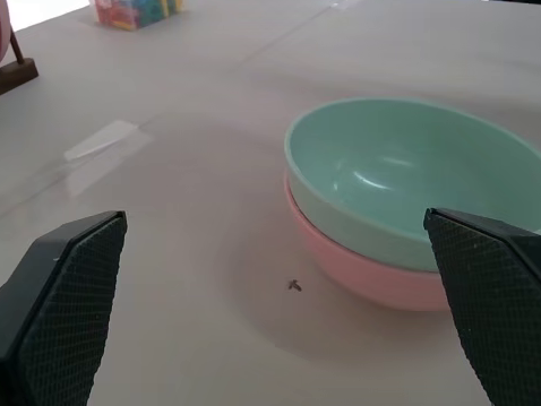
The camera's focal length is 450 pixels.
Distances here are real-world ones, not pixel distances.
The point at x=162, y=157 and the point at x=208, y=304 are 159 mm apart.
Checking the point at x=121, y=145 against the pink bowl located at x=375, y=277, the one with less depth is the pink bowl located at x=375, y=277.
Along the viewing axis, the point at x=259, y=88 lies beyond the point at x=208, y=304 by 207 mm.
